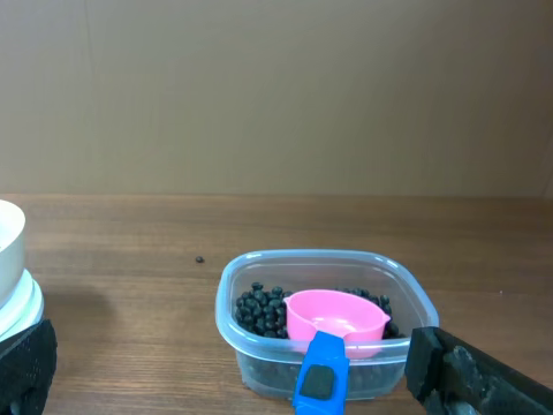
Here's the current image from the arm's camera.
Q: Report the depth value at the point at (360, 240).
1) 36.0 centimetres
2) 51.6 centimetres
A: 2)
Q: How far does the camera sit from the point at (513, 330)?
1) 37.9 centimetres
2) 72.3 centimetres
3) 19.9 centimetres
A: 1)
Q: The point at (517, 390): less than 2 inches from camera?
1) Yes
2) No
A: 2)
